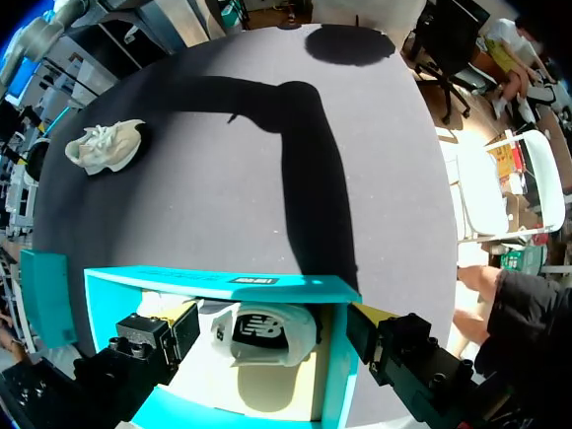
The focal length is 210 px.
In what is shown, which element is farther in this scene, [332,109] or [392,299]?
[332,109]

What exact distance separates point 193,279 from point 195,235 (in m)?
0.126

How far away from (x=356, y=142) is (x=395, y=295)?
0.854 ft

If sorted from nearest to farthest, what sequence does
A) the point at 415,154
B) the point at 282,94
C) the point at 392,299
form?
the point at 392,299 < the point at 415,154 < the point at 282,94

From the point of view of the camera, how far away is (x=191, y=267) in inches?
12.65

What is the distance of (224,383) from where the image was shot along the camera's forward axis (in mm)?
270

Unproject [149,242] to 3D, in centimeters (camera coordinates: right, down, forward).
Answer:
(-26.3, 5.0, 33.9)

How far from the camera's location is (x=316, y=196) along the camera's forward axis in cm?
32.1

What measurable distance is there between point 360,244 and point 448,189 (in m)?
0.211

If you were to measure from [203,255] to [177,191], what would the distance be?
13.3 cm

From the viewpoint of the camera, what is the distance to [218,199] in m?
0.337

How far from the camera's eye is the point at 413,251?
290mm

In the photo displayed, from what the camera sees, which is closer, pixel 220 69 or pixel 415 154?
pixel 415 154

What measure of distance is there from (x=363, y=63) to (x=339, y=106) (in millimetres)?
165

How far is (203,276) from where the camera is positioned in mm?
257

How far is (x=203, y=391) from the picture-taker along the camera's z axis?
268 millimetres

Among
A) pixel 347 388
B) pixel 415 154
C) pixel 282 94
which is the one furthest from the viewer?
pixel 282 94

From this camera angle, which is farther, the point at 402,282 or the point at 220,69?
the point at 220,69

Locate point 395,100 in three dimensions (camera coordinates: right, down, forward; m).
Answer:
(0.228, -0.238, 0.339)

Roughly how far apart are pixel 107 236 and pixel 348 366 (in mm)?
532

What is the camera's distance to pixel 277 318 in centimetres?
20.8

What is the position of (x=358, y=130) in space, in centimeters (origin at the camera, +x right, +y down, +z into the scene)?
(12.9, -14.9, 33.4)

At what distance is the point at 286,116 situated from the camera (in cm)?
35.2
